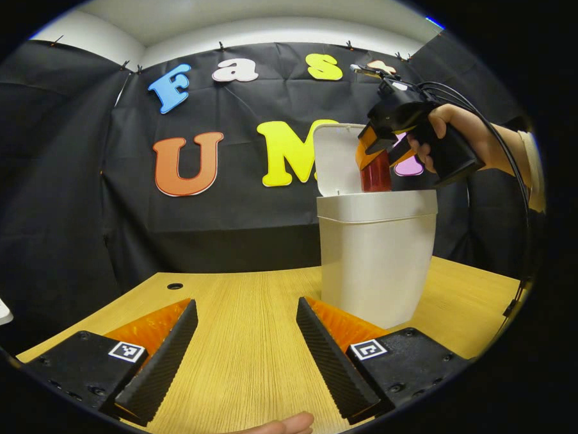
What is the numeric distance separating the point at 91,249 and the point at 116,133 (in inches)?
22.30

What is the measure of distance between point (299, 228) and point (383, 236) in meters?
0.452

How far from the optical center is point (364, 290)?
11.08 inches

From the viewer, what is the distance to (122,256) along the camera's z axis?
0.616 metres

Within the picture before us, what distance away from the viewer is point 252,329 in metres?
0.334

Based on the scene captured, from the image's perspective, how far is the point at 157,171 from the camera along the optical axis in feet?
2.105

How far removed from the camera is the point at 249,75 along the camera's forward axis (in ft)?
2.316

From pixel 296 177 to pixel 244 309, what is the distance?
525 mm

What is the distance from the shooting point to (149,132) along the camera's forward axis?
0.628m

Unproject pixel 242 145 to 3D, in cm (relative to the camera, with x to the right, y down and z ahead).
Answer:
(-16.4, -30.5, 71.3)

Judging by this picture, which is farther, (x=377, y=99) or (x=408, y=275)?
(x=377, y=99)

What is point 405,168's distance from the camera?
0.721 metres

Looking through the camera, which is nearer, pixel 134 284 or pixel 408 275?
pixel 408 275

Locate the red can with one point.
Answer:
(376, 175)

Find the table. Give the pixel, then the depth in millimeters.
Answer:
(239, 341), 290 millimeters

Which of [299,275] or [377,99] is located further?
[377,99]

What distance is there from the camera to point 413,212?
0.879ft

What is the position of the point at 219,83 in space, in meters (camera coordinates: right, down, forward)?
(-0.268, -0.670, 0.682)

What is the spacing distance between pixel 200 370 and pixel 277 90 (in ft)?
3.368
